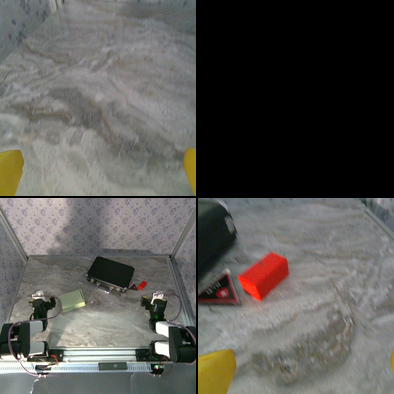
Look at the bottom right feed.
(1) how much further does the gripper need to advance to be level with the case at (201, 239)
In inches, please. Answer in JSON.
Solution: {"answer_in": 5.9}
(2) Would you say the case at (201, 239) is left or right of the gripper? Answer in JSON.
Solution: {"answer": "left"}
